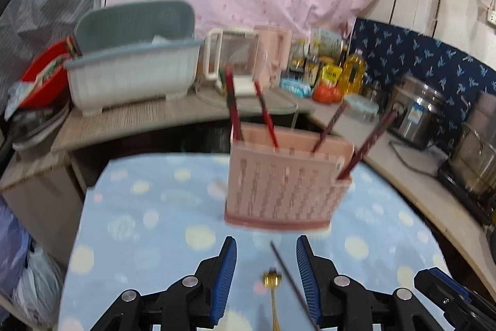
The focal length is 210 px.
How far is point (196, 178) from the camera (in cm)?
39.7
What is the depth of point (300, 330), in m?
0.218
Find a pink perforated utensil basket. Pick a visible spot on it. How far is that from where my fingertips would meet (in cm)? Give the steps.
Where the fingertips would meet: at (265, 241), depth ≈ 13.1 cm
Pink perforated utensil basket: at (286, 188), depth ≈ 28.7 cm
Ahead = object depth − fingertip depth = 28.7 − 13.1 = 15.6 cm
Right of the fingertips ≈ 2.9 cm
Down from the fingertips ≈ -3.2 cm
Straight-line distance = √(ahead² + right² + down²) = √(15.6² + 2.9² + (-3.2)²) = 16.2 cm
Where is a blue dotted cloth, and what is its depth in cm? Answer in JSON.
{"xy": [151, 219], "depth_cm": 30.3}
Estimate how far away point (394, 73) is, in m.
0.865
